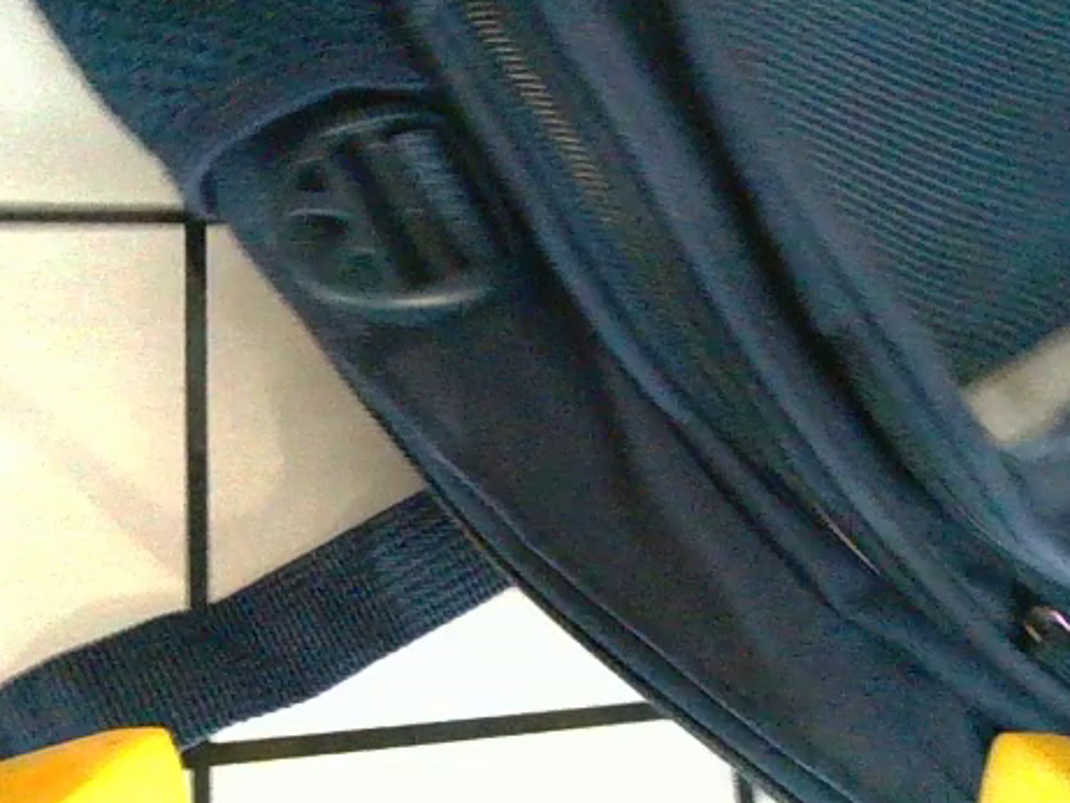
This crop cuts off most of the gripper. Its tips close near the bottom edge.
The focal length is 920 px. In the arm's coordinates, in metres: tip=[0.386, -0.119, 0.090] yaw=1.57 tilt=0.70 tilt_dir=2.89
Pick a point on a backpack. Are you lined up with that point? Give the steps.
Backpack: at (806, 258)
Spot straight below the gripper: (489, 718)
Gap right in the picture ≈ 0.036 m
Gap up in the picture ≈ 0.067 m
Picture right, in the arm's axes = (cos(yaw), sin(yaw)) = (cos(1.57), sin(1.57)) = (0.001, 1.000)
Picture up, in the arm's axes = (-sin(yaw), cos(yaw)) = (-1.000, 0.001)
Move = gap right × picture right + gap up × picture up = 0.036 × (0.001, 1.000) + 0.067 × (-1.000, 0.001) = (-0.067, 0.036) m
Target = tip + move = (0.386, -0.119) + (-0.067, 0.036) = (0.319, -0.083) m
Distance to move = √((-0.067)² + 0.036²) = 0.076 m
Lined up (within 0.02 m)? 0.076 ≥ 0.02, so no
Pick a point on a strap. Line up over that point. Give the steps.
Strap: at (207, 669)
Spot straight below the gripper: (489, 718)
Gap right in the picture ≈ -0.050 m
Gap up in the picture ≈ 0.009 m
Picture right, in the arm's axes = (cos(yaw), sin(yaw)) = (cos(1.57), sin(1.57)) = (0.001, 1.000)
Picture up, in the arm's axes = (-sin(yaw), cos(yaw)) = (-1.000, 0.001)
Move = gap right × picture right + gap up × picture up = -0.050 × (0.001, 1.000) + 0.009 × (-1.000, 0.001) = (-0.009, -0.050) m
Target = tip + move = (0.386, -0.119) + (-0.009, -0.050) = (0.377, -0.169) m
Distance to move = √((-0.009)² + (-0.050)²) = 0.051 m
Lined up before the move (within 0.02 m)? 0.051 ≥ 0.02, so no
